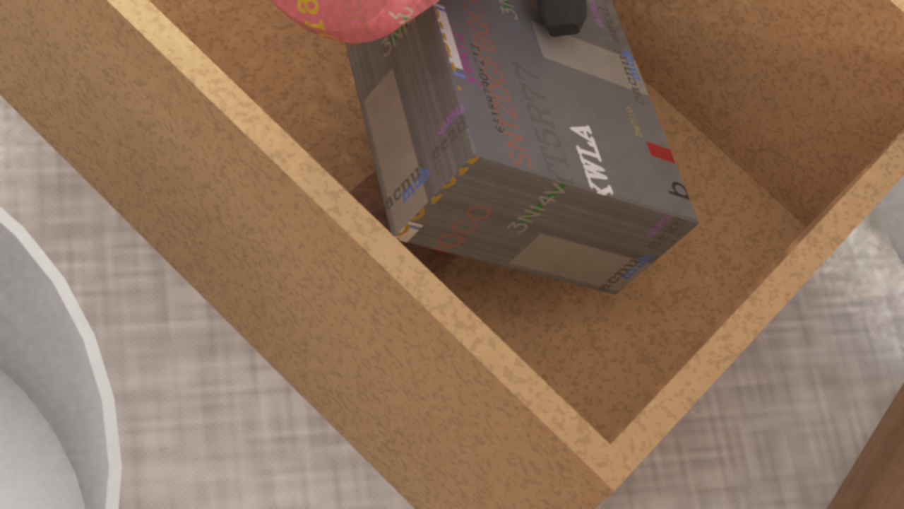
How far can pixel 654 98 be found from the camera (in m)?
0.577

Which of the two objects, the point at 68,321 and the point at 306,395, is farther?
the point at 306,395

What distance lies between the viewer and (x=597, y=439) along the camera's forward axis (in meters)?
0.382

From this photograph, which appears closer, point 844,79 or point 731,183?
point 844,79

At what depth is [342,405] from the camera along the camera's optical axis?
0.475 metres

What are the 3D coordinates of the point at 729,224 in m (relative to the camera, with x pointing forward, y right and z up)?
(0.560, 0.106, 0.011)

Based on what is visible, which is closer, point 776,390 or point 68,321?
point 68,321

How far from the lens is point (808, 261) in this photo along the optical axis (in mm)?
420

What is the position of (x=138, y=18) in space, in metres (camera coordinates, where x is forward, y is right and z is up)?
(0.405, -0.086, 0.065)

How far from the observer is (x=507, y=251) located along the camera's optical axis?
1.556 ft

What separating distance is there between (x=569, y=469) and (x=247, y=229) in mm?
123

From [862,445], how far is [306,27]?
0.850ft

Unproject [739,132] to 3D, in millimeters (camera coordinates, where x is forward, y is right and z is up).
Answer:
(559, 110, 46)

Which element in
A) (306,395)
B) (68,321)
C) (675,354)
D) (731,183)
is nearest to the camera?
(68,321)

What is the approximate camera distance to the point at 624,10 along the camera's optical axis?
561 millimetres

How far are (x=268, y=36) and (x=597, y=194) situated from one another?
159 mm

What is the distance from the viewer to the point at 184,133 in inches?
16.76

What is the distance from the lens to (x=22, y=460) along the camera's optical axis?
462 millimetres

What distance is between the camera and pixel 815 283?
0.561m

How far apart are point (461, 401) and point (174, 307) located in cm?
13.5

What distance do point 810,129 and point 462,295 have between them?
0.459 ft

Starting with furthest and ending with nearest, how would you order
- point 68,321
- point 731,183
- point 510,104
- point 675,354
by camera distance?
point 731,183 → point 675,354 → point 510,104 → point 68,321

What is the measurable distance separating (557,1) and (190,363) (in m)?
0.172
